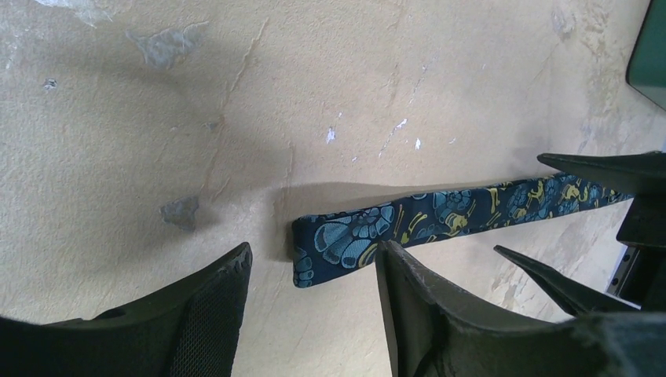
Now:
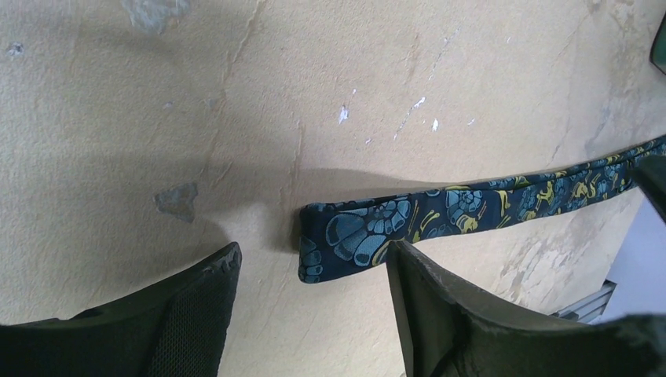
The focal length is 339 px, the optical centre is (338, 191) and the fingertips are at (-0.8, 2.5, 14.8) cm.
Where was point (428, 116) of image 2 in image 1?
[410, 136]
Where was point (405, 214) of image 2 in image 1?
[389, 219]
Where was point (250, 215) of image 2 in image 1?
[245, 226]
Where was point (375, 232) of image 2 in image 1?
[360, 237]
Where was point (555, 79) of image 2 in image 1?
[533, 101]
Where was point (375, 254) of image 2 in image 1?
[360, 256]
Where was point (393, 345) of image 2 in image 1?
[385, 356]
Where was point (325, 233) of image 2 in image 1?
[314, 241]
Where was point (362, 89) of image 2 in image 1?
[347, 112]
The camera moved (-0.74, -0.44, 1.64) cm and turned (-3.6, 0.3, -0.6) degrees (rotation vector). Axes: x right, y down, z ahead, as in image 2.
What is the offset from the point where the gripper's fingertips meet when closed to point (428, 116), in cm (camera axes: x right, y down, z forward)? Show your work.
Match in image 1: (410, 136)
Lens distortion: small
With the camera's turn undone = (410, 136) rotated by (3.6, -0.3, 0.6) degrees = (410, 115)
Shift in x = 410 − 428 = -18 px
Pixels from centre = 410 − 338 = 72 px
Depth = (focal length × move right − pixels from centre × move ahead) ÷ shift = (339 × (-0.74) − 72 × 1.64) ÷ (-18) = (-250.86 − 118.08) ÷ (-18) = -368.94 ÷ (-18) = 20.5 cm
Right of the camera = (x − centre x) × depth ÷ focal length = (428 − 338) × 20.5 ÷ 339 = 5.4 cm
Down from the camera = (y − centre y) × depth ÷ focal length = (116 − 191) × 20.5 ÷ 339 = -4.5 cm
Offset = (right, down, depth) − fingertips = (5.4, -4.5, 20.5) − (-0.8, 2.5, 14.8) = (6.2, -7.0, 5.7) cm
Between the fingers? no
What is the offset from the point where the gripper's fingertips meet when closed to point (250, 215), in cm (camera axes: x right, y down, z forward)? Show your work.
Match in image 1: (245, 226)
Lens distortion: small
With the camera's turn undone = (245, 226) rotated by (3.6, -0.3, 0.6) degrees = (243, 204)
Shift in y = 204 − 215 = -11 px
Pixels from centre = 204 − 191 = 13 px
Depth = (focal length × move down − pixels from centre × move ahead) ÷ shift = (339 × (-0.44) − 13 × 1.64) ÷ (-11) = (-149.16 − 21.32) ÷ (-11) = -170.48 ÷ (-11) = 15.5 cm
Right of the camera = (x − centre x) × depth ÷ focal length = (250 − 338) × 15.5 ÷ 339 = -4.0 cm
Down from the camera = (y − centre y) × depth ÷ focal length = (215 − 191) × 15.5 ÷ 339 = 1.1 cm
Offset = (right, down, depth) − fingertips = (-4.0, 1.1, 15.5) − (-0.8, 2.5, 14.8) = (-3.2, -1.4, 0.7) cm
Between the fingers? maybe
